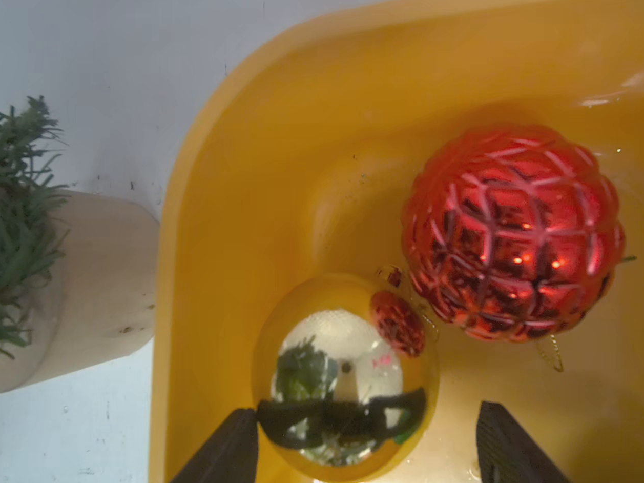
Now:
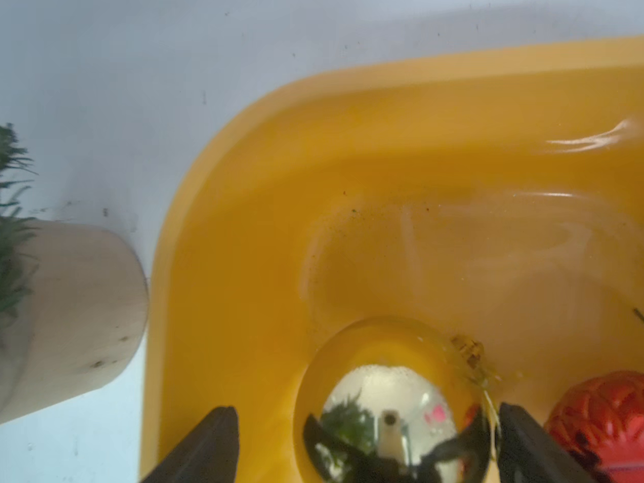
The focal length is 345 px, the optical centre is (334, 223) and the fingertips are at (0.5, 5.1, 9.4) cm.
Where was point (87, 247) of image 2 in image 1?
[115, 215]
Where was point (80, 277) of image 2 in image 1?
[108, 243]
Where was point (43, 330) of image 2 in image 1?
[75, 292]
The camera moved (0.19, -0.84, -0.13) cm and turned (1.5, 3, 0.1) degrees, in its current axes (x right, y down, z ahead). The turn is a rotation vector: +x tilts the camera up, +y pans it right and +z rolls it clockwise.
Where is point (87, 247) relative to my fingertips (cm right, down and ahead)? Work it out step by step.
In image 1: (115, 215)
Lens distortion: small, but non-square pixels can throw off triangulation
Estimated depth ≈ 15.0 cm
Right of the camera = (x - centre x) × depth / focal length = (87 - 334) × 15.0 / 345 = -10.7 cm
Down from the camera = (y - centre y) × depth / focal length = (247 - 223) × 15.0 / 345 = 1.0 cm
From the fingertips = (right, down, depth) - fingertips = (-10.7, 1.0, 15.0) - (0.5, 5.1, 9.4) = (-11.2, -4.1, 5.6) cm
Between the fingers? no
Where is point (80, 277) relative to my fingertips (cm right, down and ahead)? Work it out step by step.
In image 1: (108, 243)
Lens distortion: small, but non-square pixels can throw off triangulation
Estimated depth ≈ 14.0 cm
Right of the camera ≈ -10.4 cm
Down from the camera ≈ 2.0 cm
From the fingertips = (right, down, depth) - fingertips = (-10.4, 2.0, 14.0) - (0.5, 5.1, 9.4) = (-10.9, -3.1, 4.6) cm
Between the fingers? no
